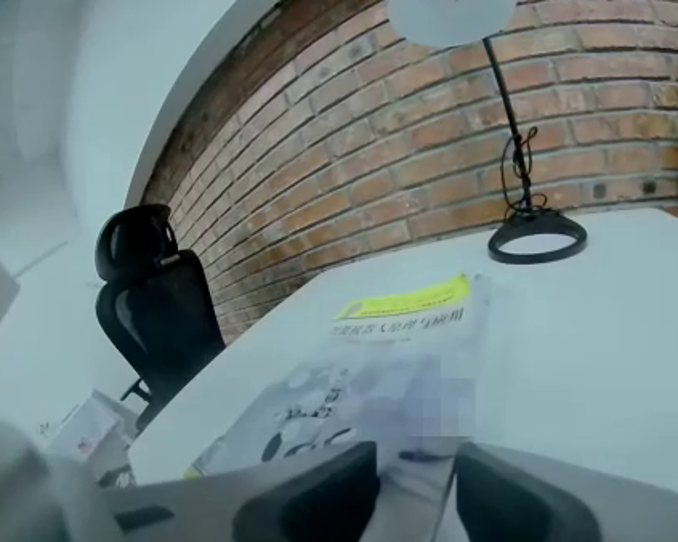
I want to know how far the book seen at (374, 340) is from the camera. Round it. Around 21 centimetres.
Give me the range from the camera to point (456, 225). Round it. Around 49 centimetres.
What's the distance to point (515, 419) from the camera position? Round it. Around 9 centimetres.
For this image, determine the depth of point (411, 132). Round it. Around 47 centimetres.
